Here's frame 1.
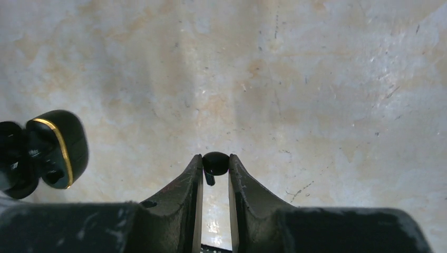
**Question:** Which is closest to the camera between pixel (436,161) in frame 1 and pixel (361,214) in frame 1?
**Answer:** Pixel (361,214) in frame 1

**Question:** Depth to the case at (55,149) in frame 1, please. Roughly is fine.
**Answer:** 14 cm

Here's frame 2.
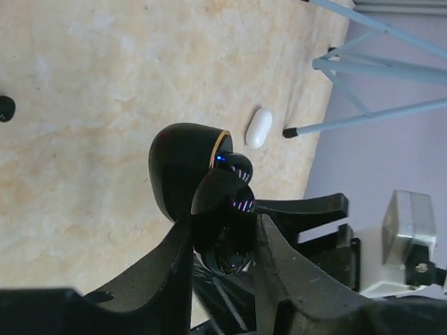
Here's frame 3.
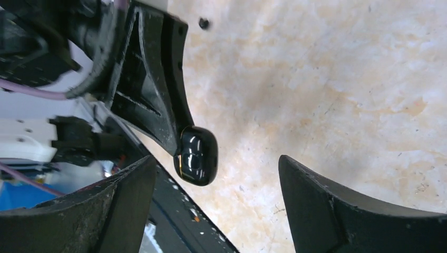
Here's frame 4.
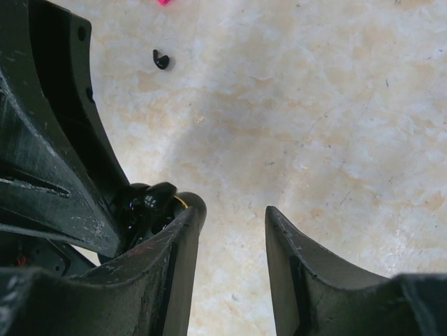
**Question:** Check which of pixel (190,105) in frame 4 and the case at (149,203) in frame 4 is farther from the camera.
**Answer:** Pixel (190,105) in frame 4

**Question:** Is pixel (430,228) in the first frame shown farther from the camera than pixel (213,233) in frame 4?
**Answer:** No

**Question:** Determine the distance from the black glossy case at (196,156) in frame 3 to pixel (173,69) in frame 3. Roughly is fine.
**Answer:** 8 cm

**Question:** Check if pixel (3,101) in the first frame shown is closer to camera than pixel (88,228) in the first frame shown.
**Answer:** No

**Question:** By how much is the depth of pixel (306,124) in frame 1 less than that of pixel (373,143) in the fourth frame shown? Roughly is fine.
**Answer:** 11 cm

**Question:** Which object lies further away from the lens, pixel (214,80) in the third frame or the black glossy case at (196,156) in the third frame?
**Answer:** Pixel (214,80) in the third frame

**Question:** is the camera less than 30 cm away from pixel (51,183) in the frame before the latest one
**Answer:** No

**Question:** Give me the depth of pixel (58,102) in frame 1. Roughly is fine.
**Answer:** 27 cm

